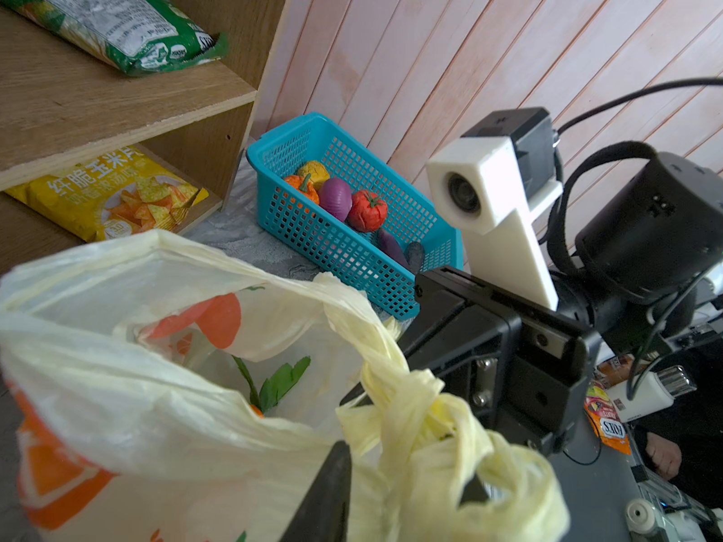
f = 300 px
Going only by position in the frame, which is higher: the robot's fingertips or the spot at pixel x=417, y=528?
the robot's fingertips
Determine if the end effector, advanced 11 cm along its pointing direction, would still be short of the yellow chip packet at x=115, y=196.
yes
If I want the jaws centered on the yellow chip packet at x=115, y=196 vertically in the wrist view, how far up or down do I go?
2.1 cm up
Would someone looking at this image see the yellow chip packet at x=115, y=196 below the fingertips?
no
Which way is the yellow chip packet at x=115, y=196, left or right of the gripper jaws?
left
